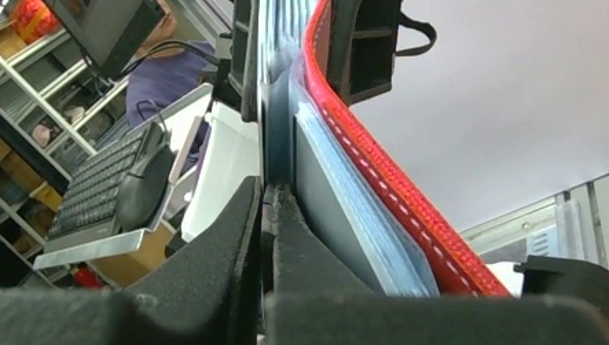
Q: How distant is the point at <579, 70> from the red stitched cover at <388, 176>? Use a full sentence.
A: The 3D distance between the red stitched cover at <388, 176> and the point at <579, 70> comes to 60.4 centimeters.
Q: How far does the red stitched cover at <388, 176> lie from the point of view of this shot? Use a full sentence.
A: From the look of it, the red stitched cover at <388, 176> is 12.6 centimeters from the camera.
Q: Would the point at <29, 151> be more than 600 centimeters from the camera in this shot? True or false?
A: False.
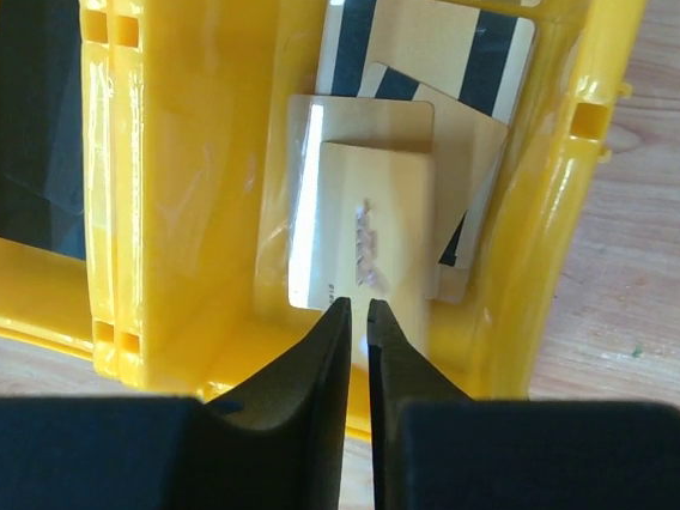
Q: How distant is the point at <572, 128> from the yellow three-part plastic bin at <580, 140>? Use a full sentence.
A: The 3D distance between the yellow three-part plastic bin at <580, 140> and the point at <572, 128> comes to 0.3 centimeters.
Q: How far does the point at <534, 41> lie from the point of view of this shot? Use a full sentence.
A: From the look of it, the point at <534, 41> is 16.3 centimeters from the camera.
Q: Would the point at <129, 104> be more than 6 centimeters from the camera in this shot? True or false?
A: True.
